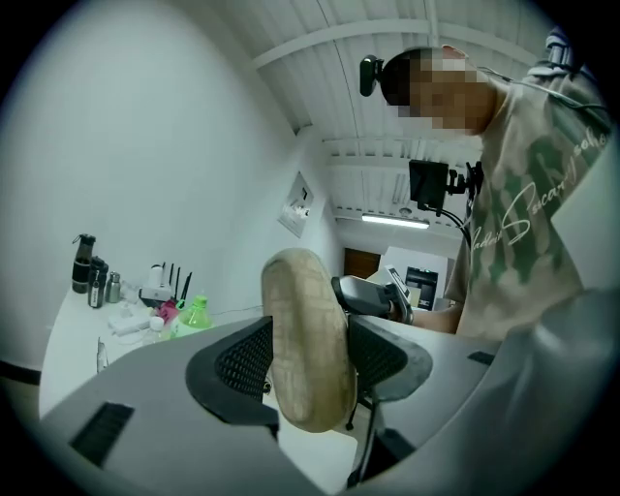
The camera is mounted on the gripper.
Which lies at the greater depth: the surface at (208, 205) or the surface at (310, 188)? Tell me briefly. Looks like the surface at (310, 188).
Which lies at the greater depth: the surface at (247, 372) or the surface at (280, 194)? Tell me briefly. Looks like the surface at (280, 194).
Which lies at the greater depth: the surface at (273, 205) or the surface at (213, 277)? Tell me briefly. Looks like the surface at (273, 205).
